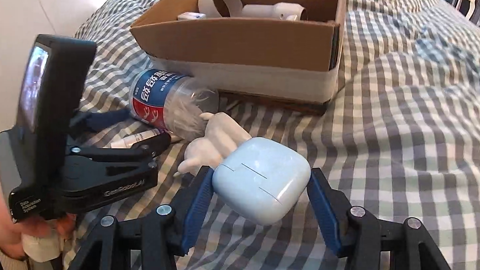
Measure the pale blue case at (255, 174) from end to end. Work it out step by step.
Actual span ≈ 4.6 cm
Edges: (229, 154), (295, 203)
Span in the image = √((295 - 229)² + (203 - 154)²) = 82 px
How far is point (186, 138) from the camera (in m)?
0.191
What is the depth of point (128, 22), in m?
0.304
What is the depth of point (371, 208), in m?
0.103
